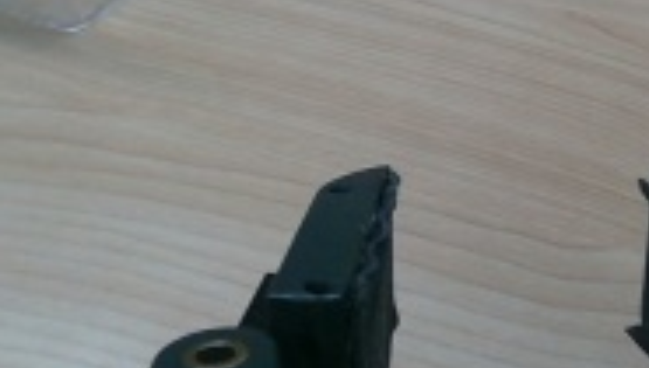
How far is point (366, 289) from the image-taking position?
0.080 metres

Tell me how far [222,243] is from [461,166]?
2.79 inches

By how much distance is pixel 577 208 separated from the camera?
0.206m

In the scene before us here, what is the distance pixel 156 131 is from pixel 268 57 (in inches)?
1.78

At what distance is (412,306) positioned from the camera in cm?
19.4

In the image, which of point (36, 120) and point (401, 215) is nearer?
point (401, 215)

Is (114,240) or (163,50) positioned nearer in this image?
(114,240)

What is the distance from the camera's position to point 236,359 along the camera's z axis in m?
0.071

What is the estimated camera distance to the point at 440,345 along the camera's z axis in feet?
0.611

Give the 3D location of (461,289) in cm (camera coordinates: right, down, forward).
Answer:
(3.6, 2.7, 19.5)

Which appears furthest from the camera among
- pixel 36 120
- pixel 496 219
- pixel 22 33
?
pixel 22 33

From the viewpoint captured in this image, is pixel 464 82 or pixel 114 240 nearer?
pixel 114 240

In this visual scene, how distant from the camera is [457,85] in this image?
24.4 centimetres

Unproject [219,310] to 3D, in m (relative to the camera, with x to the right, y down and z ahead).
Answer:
(-0.026, 0.032, 0.203)

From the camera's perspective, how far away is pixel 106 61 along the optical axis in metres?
0.273

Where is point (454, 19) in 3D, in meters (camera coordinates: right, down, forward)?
(0.046, -0.058, 0.266)

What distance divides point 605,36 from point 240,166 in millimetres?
129

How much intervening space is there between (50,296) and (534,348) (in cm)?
12.6

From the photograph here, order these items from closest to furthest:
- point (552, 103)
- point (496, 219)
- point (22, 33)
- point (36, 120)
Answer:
point (496, 219), point (552, 103), point (36, 120), point (22, 33)

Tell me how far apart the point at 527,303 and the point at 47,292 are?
0.125m

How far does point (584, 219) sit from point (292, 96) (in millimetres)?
101

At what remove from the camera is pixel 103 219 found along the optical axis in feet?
0.748

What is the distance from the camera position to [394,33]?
0.869 ft
